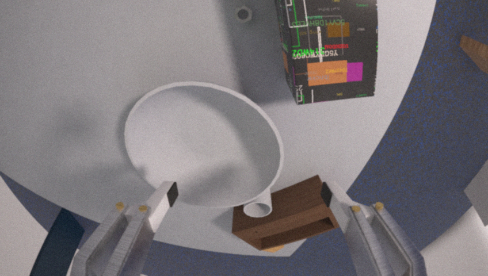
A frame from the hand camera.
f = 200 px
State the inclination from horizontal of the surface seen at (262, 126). approx. 54°
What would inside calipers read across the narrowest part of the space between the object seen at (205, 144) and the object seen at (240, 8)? approx. 5.2 centimetres
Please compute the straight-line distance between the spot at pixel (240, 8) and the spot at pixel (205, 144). approx. 13.8 centimetres
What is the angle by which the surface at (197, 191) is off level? approx. 62°
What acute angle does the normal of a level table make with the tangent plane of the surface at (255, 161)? approx. 43°
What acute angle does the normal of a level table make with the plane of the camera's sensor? approx. 54°
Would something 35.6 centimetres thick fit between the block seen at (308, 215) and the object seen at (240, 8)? no
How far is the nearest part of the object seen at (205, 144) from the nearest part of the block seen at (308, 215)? approx. 5.1 centimetres
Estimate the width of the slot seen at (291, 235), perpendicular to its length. approx. 3.8 centimetres
